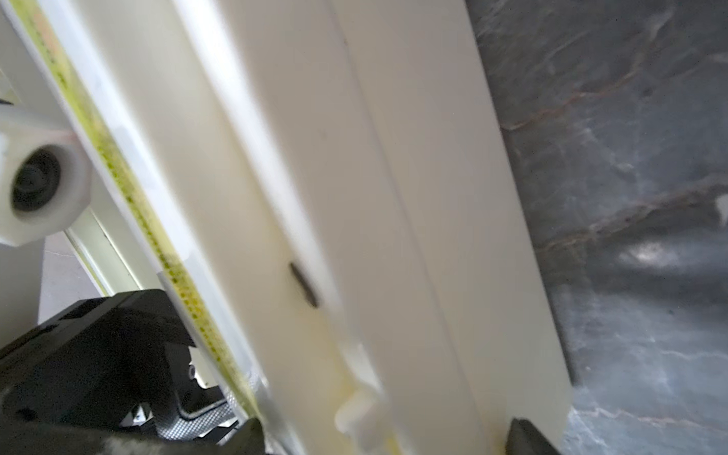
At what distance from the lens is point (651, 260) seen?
95 millimetres

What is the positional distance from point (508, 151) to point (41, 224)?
0.14 m

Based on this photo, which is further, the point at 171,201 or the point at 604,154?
the point at 604,154

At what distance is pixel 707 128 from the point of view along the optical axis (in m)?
0.08

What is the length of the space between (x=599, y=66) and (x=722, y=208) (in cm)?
4.7

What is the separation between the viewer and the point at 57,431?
102mm

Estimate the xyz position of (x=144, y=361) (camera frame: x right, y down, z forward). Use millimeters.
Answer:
(-93, 54, 155)

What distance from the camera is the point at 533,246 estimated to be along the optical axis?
120 mm

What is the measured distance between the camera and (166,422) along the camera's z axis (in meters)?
0.16

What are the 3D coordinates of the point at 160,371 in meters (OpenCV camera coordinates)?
(-0.087, 0.058, 0.155)

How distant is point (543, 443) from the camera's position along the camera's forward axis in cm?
7.6

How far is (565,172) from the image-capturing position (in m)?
0.10

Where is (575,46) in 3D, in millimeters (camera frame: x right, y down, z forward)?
(58, -46, 90)

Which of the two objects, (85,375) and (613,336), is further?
(85,375)

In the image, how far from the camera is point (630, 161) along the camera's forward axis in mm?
90

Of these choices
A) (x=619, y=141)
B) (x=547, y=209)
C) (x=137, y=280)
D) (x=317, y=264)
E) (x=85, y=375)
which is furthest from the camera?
(x=137, y=280)

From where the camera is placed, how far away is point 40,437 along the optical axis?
0.10 metres

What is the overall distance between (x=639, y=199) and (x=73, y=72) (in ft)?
0.46

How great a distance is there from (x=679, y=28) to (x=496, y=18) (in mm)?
46

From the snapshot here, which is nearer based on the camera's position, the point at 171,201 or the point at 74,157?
the point at 171,201

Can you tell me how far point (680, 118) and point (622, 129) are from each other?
1.2 centimetres

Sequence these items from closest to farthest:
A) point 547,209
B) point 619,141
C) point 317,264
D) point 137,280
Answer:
point 317,264 → point 619,141 → point 547,209 → point 137,280

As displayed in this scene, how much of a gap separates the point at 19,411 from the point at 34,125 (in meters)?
0.08
